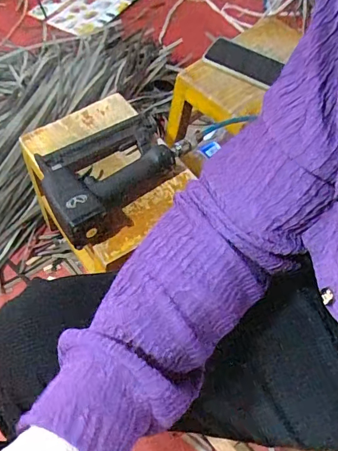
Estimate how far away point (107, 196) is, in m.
0.596
